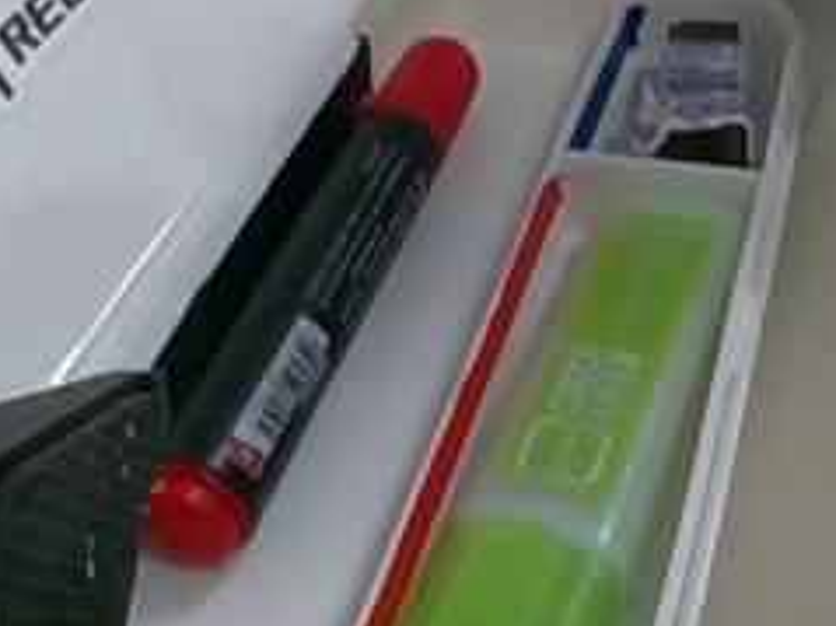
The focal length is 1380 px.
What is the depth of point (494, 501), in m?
0.20
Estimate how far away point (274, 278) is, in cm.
22.3
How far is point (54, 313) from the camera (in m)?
0.21
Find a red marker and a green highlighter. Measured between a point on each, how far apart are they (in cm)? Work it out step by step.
Red marker: at (320, 299), depth ~ 22.2 cm
Green highlighter: at (550, 522), depth ~ 19.4 cm
Offset in the image plane ~ 4.9 cm
Depth offset = 22.2 - 19.4 = 2.8 cm
Distance = sqrt(offset in the image plane**2 + depth offset**2) = sqrt(4.9**2 + 2.8**2) = 5.6 cm
